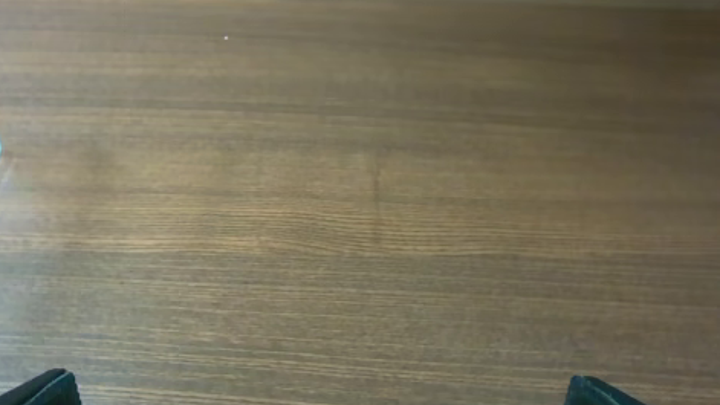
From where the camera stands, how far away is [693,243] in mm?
333

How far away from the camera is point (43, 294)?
256 millimetres

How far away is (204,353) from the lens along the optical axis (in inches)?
9.50

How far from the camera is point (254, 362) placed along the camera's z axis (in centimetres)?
24.1

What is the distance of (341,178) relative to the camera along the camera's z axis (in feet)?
1.14

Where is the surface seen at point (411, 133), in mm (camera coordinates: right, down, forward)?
(40, -54, 396)

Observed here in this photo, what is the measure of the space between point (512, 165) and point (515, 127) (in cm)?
5.1

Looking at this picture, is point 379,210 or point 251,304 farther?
point 379,210

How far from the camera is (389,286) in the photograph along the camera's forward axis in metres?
0.28

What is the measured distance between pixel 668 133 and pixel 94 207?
445 mm

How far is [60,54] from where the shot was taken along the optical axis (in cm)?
44.0

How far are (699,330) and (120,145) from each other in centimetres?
38.6

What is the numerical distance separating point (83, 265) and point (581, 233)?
308 mm

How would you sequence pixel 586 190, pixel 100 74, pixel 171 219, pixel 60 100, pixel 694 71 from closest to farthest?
pixel 171 219 → pixel 586 190 → pixel 60 100 → pixel 100 74 → pixel 694 71

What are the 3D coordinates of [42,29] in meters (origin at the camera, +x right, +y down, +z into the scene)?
(-0.316, -0.172, 0.471)

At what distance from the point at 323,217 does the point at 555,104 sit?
249 mm

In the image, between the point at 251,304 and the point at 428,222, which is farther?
the point at 428,222

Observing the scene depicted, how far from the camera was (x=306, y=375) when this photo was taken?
0.785 feet

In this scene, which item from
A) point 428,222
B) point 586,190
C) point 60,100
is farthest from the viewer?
point 60,100

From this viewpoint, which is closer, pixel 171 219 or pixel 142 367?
pixel 142 367

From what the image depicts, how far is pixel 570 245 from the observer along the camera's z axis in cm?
32.3

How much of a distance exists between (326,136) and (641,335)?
0.24 meters

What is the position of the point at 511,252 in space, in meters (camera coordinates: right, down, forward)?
(0.092, 0.031, 0.312)
